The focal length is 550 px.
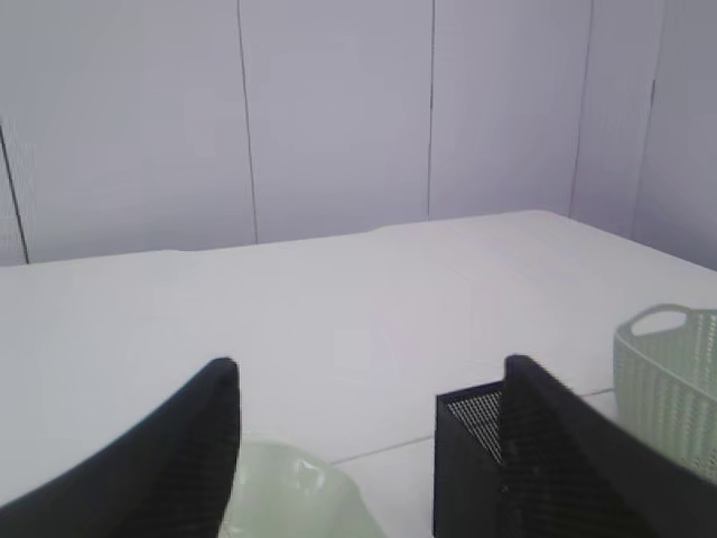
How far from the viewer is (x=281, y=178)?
36.46 inches

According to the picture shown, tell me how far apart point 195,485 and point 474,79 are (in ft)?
3.176

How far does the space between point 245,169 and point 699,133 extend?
2.420 feet

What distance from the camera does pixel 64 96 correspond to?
774 millimetres

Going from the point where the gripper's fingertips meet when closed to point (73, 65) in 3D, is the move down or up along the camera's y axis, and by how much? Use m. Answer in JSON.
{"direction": "up", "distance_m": 0.285}

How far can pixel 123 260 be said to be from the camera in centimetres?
90.5

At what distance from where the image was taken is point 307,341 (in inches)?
25.05

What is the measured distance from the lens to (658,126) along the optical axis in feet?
3.171

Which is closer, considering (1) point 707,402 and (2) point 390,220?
(1) point 707,402

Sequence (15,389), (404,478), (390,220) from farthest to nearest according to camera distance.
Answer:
(390,220), (15,389), (404,478)

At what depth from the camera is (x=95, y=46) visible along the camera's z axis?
762mm

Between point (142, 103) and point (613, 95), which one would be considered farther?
point (613, 95)

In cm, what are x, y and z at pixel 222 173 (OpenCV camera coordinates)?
(-22.0, -12.5, 89.0)

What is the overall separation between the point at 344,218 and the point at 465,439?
69.8 centimetres

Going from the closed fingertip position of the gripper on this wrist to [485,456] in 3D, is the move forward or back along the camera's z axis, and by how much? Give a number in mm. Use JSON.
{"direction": "forward", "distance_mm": 185}

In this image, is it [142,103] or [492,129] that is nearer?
[142,103]

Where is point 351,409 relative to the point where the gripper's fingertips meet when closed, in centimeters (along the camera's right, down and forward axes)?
(-0.9, 11.5, 39.0)

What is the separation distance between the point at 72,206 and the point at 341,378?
0.542 meters

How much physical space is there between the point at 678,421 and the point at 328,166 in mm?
665

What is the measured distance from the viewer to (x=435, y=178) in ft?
3.360

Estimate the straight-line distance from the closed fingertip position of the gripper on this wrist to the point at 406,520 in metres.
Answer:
0.313

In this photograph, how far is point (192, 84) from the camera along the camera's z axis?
820 millimetres

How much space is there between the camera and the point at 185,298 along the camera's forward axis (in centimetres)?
75.7

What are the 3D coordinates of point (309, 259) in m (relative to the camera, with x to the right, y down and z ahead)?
(-0.080, 0.014, 0.893)

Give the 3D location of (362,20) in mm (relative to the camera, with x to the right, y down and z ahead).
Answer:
(6, -359, 866)

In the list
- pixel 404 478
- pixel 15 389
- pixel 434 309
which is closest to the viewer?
pixel 404 478

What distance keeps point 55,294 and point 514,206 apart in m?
0.822
